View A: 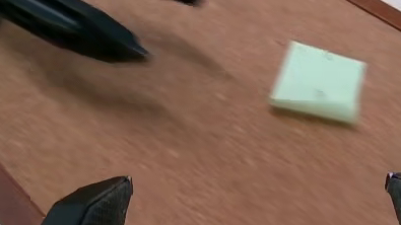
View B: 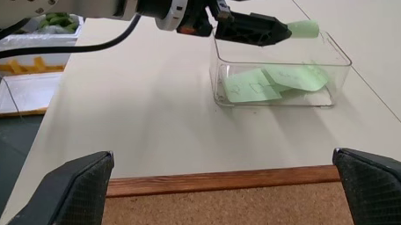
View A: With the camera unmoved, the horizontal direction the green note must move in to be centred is left.
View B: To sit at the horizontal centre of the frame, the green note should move left.
